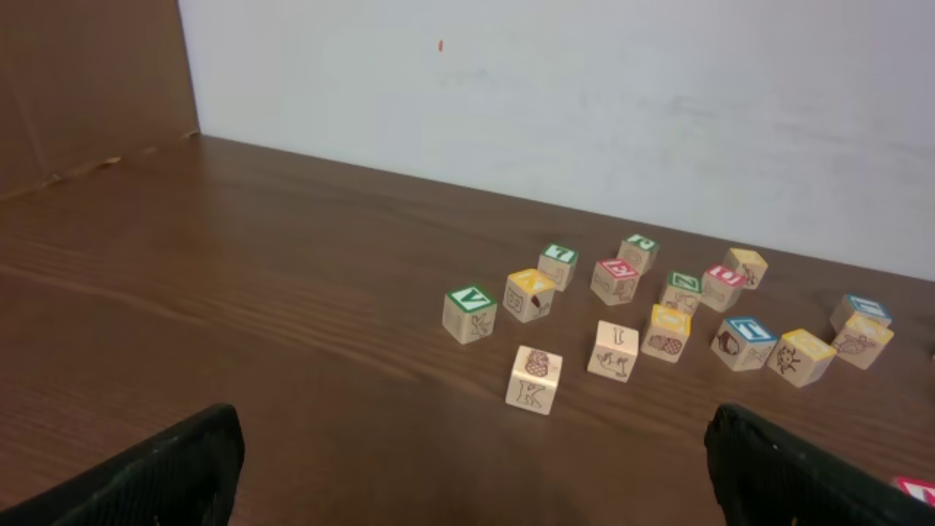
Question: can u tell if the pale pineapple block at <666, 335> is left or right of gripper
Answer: Right

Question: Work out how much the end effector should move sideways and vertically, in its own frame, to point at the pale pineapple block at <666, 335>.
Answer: Right by 152 mm; down by 140 mm

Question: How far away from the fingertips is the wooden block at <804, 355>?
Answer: 369 mm

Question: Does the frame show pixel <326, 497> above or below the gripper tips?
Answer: Below

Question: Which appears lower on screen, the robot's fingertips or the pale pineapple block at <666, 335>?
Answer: The robot's fingertips

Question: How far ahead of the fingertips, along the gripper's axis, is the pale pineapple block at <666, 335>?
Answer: 235 mm

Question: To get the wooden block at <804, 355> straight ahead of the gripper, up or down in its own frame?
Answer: Down

